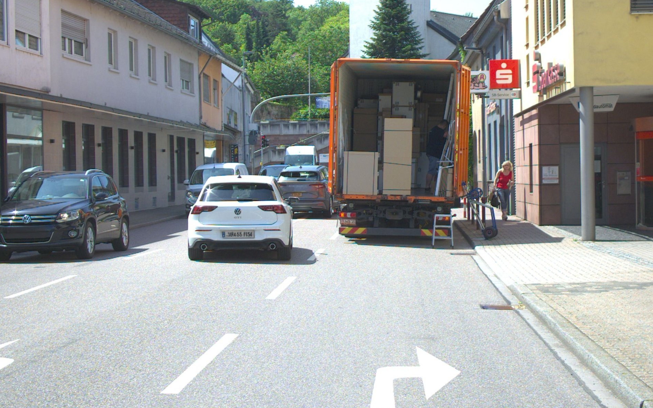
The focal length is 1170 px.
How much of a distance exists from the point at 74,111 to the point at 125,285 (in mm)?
19184

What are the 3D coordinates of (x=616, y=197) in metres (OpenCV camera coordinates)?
(7.23, -0.15, 29.34)

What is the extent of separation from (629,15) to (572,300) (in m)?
11.3

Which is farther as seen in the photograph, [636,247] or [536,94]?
[536,94]

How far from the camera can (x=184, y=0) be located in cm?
5318

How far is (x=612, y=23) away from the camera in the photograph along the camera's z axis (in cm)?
2334

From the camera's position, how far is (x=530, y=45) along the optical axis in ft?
107

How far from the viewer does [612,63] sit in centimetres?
2336

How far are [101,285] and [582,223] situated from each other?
16247 mm

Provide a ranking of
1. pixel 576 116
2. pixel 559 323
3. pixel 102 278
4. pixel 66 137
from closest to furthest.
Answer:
pixel 559 323 → pixel 102 278 → pixel 576 116 → pixel 66 137

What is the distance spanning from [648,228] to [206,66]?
2863cm

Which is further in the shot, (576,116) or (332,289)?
(576,116)

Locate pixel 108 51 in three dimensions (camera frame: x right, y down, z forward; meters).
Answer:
(-6.96, -4.83, 37.48)

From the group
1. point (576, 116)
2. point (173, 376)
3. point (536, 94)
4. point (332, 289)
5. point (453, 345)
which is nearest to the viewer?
point (173, 376)

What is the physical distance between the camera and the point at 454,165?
81.9 feet

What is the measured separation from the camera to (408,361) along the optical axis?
32.0 feet

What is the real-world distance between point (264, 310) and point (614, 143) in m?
18.2

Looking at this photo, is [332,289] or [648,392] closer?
[648,392]

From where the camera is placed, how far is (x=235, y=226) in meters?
19.1

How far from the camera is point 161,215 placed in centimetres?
3857

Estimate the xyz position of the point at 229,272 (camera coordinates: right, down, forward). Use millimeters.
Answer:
(-1460, 1032, 17690)

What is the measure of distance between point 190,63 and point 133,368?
4020cm

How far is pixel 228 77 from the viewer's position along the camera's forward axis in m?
58.5
